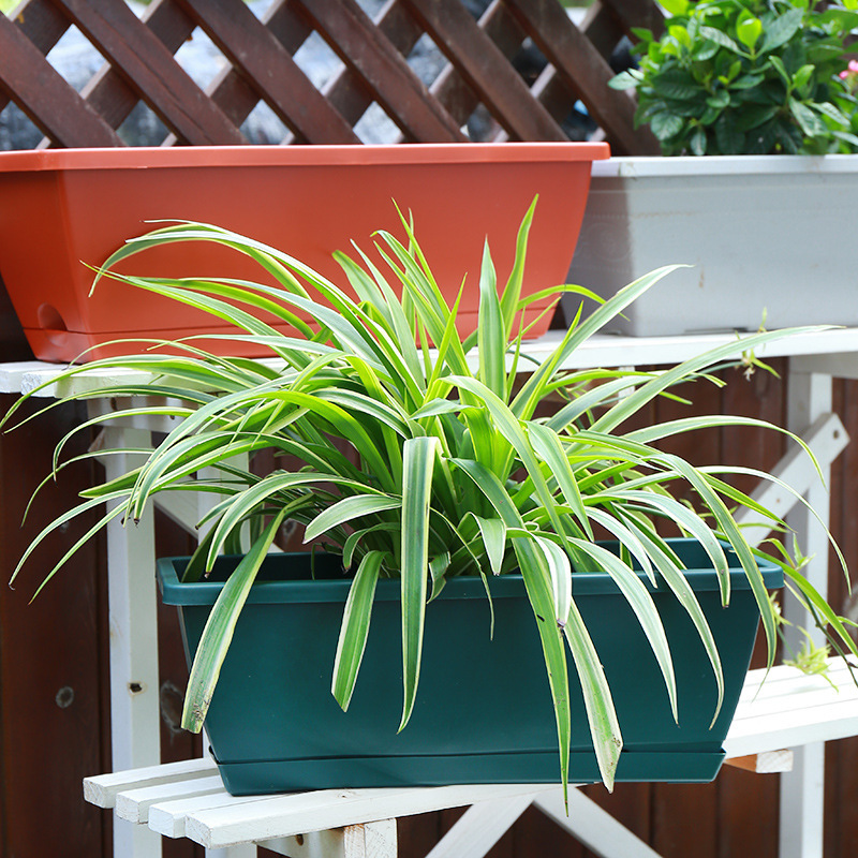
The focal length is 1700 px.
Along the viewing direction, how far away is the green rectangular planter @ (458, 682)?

about 116.0 cm

